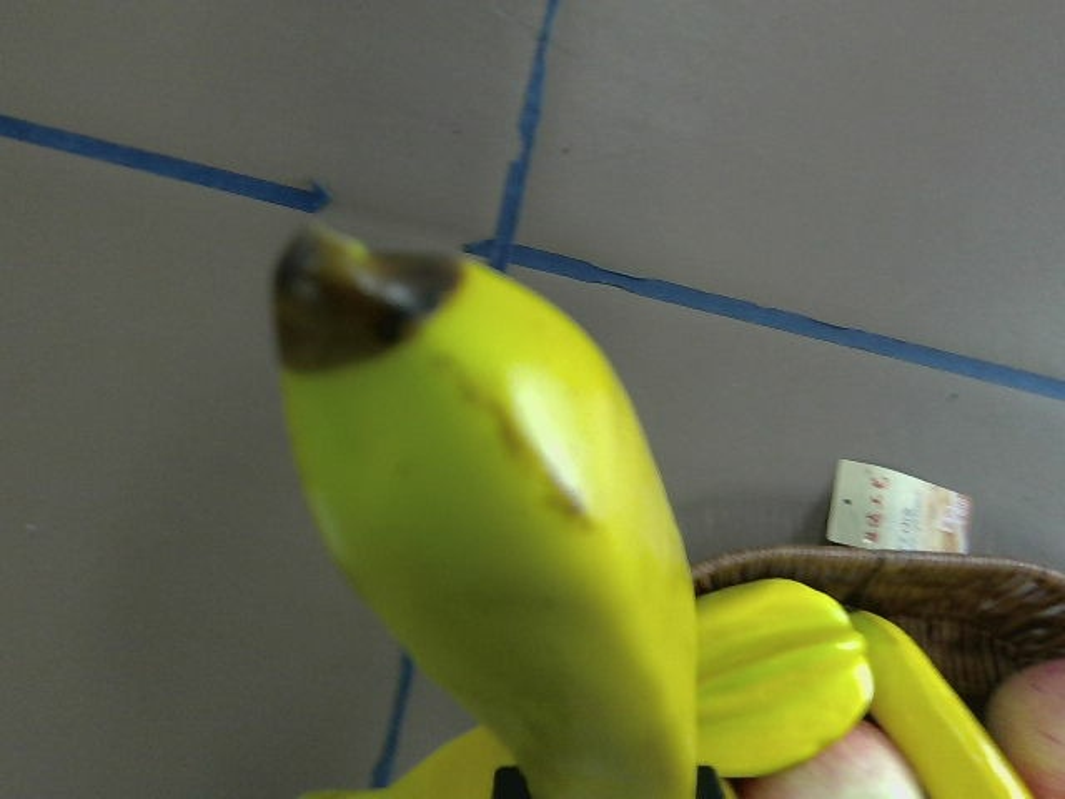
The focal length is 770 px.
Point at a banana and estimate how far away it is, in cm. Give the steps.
Location: (952, 753)
Edge pixels: (894, 740), (956, 694)
Span in the image = √((956 − 894)² + (740 − 694)²) = 77 px
True span ≈ 3.2 cm
Depth = focal length × true span / span in the image = 770 × 3.2 / 77 = 32.0 cm
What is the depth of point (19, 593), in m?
0.355
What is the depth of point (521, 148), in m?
0.383
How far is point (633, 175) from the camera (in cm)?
38.7
